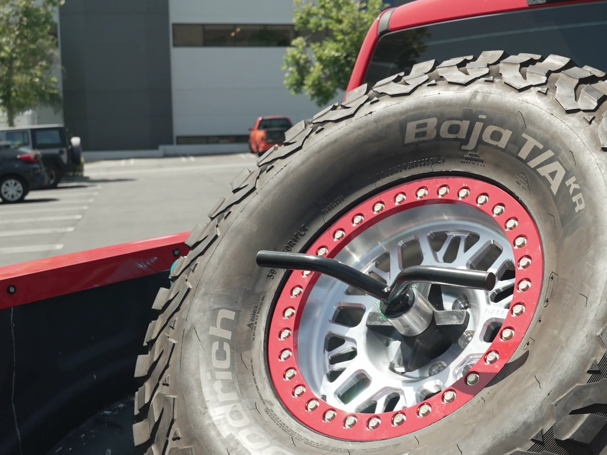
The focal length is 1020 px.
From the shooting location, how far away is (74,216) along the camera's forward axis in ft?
73.6

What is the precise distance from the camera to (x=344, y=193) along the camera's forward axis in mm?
2166

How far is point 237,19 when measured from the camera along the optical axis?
54424mm

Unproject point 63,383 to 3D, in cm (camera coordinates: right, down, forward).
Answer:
(-60, 40, 265)

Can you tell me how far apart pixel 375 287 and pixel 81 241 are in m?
16.3

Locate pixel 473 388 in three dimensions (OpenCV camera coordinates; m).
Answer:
(0.29, 0.27, 1.70)

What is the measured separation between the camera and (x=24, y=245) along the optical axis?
1779 centimetres

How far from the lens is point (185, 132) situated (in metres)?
54.8

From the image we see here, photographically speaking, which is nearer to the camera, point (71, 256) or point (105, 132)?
point (71, 256)

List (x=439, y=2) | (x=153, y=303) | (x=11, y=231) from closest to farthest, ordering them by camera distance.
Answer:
1. (x=153, y=303)
2. (x=439, y=2)
3. (x=11, y=231)

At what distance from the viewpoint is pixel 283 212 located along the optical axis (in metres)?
2.19

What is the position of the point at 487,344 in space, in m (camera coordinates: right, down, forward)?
(0.34, 0.21, 1.83)

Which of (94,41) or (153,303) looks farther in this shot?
(94,41)

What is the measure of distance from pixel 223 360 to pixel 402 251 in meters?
0.43

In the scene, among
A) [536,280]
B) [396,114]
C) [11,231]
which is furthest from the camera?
[11,231]

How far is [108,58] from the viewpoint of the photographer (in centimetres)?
5350

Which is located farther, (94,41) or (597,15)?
(94,41)

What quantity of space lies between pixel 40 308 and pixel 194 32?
53348mm

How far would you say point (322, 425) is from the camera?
5.94 ft

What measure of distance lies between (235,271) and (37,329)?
0.70 meters

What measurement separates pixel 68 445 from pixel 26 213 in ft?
71.2

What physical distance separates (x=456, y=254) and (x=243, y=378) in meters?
0.49

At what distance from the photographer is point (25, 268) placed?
2.60 m
